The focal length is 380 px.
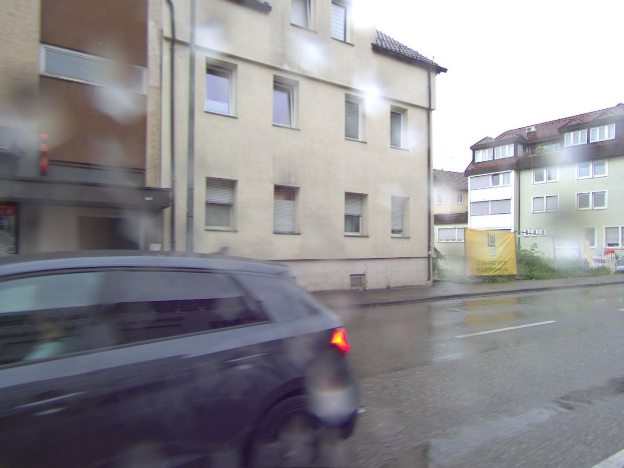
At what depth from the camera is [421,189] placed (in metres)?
13.6

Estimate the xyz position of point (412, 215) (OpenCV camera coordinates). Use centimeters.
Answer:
(350, -63, 1340)

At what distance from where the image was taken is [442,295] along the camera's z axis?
444 inches

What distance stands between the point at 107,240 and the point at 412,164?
972 centimetres

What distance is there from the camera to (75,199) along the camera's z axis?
7446 millimetres

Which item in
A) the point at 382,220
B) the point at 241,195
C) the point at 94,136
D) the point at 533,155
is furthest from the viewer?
the point at 533,155

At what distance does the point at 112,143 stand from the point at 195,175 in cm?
192

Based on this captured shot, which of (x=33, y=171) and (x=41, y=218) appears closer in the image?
(x=33, y=171)

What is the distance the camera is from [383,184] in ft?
41.7

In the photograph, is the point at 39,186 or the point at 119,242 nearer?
the point at 39,186

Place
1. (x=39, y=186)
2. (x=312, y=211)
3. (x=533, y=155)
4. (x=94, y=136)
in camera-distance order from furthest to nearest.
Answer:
1. (x=533, y=155)
2. (x=312, y=211)
3. (x=94, y=136)
4. (x=39, y=186)

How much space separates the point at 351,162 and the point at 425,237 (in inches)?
155

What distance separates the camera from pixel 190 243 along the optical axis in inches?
363

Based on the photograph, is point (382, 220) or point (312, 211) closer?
point (312, 211)

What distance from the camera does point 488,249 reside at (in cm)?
1596

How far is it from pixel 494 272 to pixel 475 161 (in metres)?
31.1

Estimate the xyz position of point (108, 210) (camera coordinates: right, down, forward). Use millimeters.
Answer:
(-4661, -526, 8711)

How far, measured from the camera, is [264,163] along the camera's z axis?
1048 cm

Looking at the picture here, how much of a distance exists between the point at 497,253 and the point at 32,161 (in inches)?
631

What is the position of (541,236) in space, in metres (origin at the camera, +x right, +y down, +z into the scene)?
(22.39, 0.21, 37.89)

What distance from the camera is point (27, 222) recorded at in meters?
7.83

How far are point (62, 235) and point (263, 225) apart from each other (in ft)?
15.3

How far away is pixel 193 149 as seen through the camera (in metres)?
9.49
